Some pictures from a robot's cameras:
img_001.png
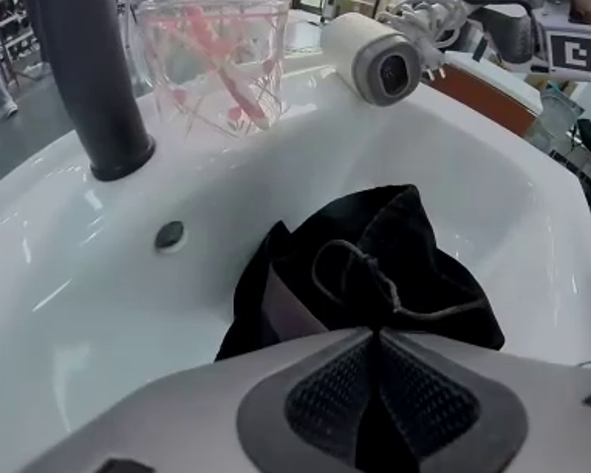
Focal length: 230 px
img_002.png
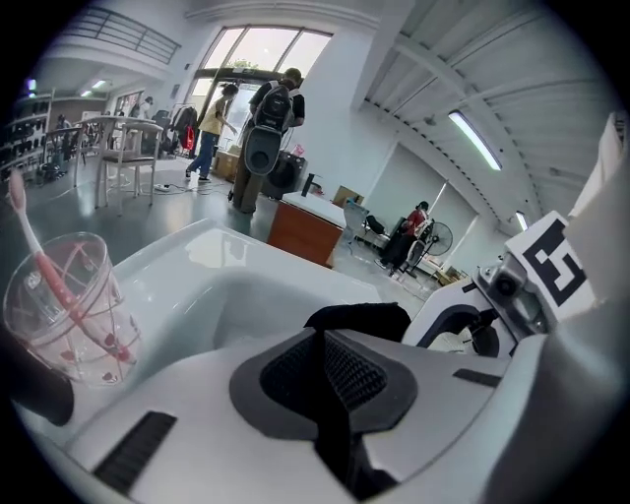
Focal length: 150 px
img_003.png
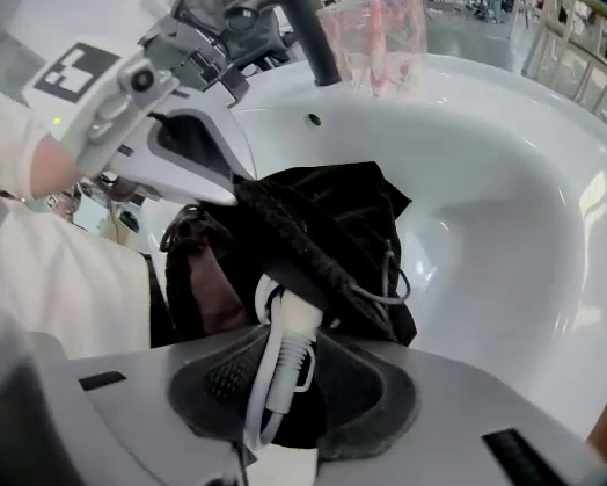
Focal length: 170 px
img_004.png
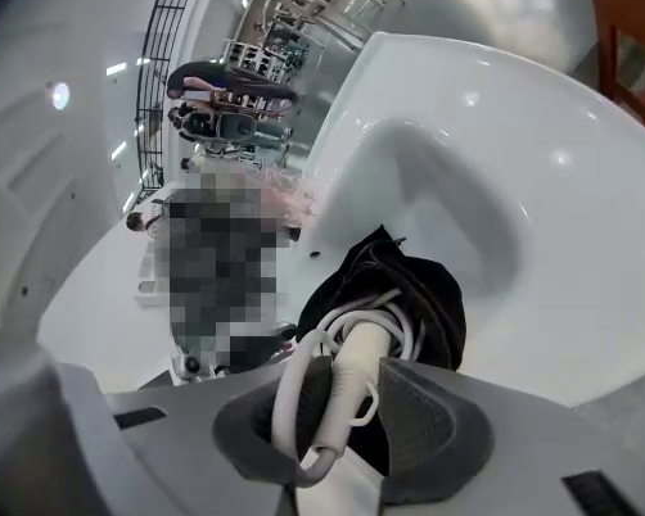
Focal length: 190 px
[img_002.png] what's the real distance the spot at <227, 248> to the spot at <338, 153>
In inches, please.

126.1 inches

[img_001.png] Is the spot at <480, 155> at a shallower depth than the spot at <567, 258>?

Nope

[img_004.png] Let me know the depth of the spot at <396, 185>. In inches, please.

9.9 inches

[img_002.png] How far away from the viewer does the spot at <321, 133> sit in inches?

96.9 inches

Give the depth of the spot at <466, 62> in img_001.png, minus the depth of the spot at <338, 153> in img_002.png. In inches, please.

-82.7 inches

